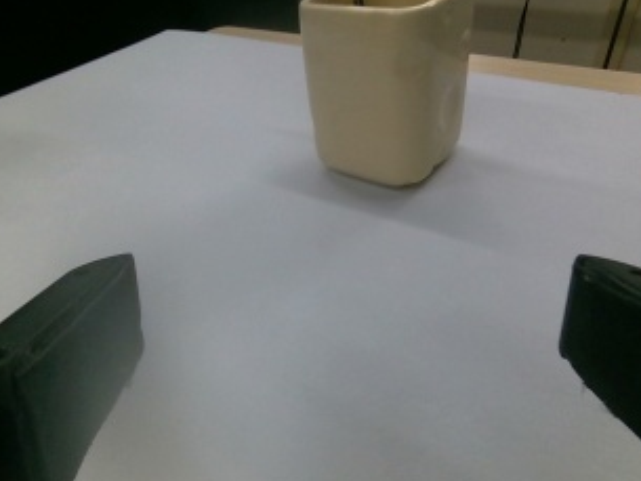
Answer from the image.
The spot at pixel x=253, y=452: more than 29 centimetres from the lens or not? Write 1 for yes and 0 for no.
0
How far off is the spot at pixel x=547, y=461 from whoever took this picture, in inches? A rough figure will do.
6 inches.
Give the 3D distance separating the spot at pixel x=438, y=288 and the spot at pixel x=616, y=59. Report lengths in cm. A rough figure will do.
140 centimetres.
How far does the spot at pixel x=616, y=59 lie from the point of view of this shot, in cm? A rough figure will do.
128 centimetres.
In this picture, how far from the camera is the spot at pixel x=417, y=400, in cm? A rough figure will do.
19 centimetres.
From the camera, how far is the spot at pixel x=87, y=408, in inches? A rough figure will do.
3 inches.
